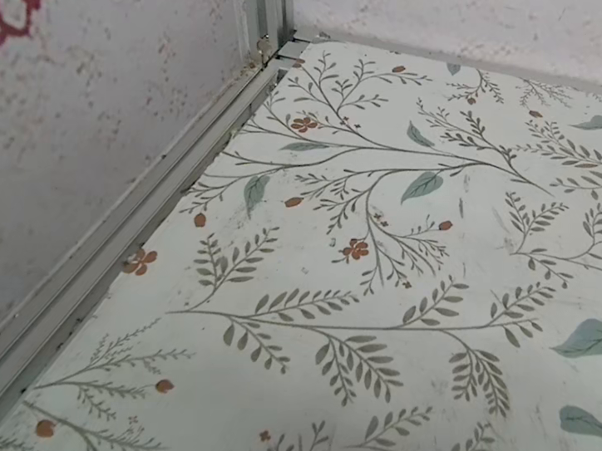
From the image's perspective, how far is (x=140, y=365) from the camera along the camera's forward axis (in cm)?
25.6

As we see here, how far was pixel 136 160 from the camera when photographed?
40.6cm

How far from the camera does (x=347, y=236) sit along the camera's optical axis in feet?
0.975

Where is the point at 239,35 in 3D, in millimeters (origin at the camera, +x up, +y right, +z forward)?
(154, -50, 483)

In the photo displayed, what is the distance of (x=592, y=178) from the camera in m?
0.314

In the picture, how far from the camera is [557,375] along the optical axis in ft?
0.766

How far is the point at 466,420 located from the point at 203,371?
0.111 m

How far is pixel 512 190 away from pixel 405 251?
0.080m

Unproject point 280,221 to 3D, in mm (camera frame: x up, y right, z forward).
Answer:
(3, -9, 308)

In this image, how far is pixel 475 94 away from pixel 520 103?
0.033 m

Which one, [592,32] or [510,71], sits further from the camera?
[510,71]

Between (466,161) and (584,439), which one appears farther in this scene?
(466,161)

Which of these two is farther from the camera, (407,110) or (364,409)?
(407,110)

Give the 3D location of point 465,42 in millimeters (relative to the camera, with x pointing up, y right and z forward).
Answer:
(143, 137, 442)

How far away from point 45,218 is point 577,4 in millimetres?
383

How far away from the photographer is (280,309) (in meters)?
0.269

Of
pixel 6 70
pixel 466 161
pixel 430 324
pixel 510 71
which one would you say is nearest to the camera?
pixel 430 324

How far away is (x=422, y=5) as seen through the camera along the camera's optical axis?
439mm

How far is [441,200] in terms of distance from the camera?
311mm

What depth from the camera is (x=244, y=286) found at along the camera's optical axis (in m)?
0.279

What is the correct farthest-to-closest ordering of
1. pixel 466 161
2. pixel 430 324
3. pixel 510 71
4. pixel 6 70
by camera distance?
pixel 510 71, pixel 466 161, pixel 6 70, pixel 430 324

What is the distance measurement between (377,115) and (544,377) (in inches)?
7.69

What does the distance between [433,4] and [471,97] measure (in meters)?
0.103
